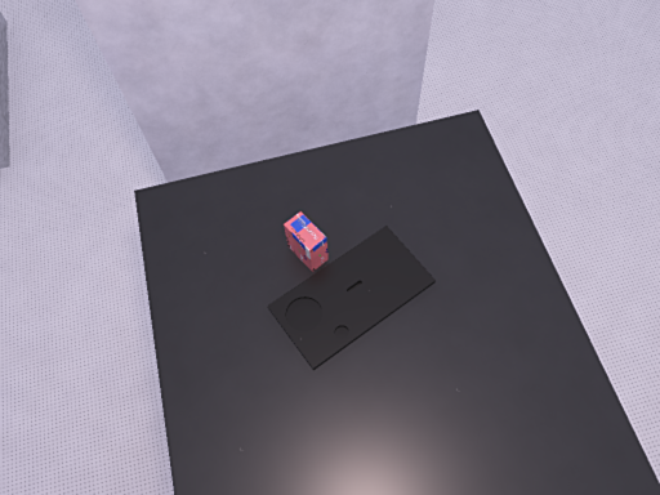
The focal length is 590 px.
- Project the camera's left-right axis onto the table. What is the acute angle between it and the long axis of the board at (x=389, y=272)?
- 36 degrees
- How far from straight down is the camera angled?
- 27 degrees
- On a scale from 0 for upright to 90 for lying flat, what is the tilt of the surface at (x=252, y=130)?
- 0 degrees
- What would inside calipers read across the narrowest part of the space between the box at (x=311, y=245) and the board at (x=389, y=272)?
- 7 millimetres
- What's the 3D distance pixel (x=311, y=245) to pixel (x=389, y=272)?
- 123 millimetres
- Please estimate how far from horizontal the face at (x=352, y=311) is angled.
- 0 degrees
